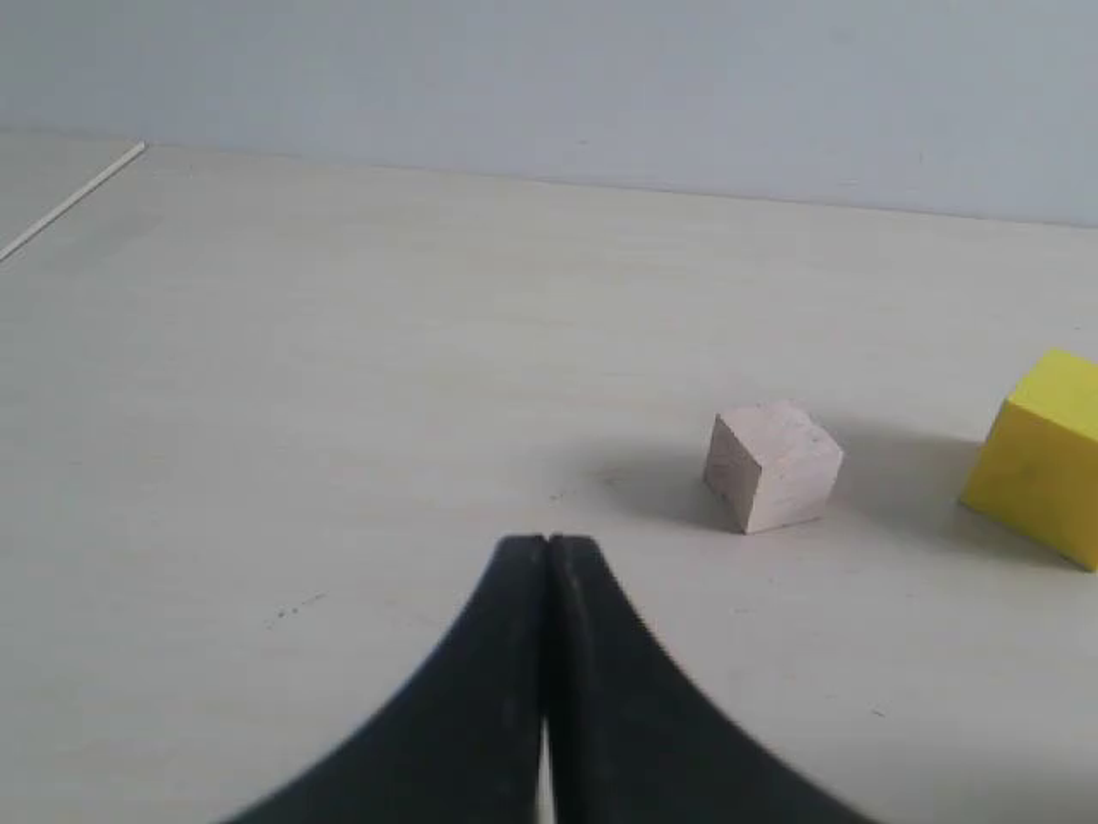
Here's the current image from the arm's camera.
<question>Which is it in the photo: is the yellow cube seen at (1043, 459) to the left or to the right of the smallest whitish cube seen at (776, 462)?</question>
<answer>right</answer>
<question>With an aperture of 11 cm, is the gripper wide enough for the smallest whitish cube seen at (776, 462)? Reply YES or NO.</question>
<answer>YES</answer>
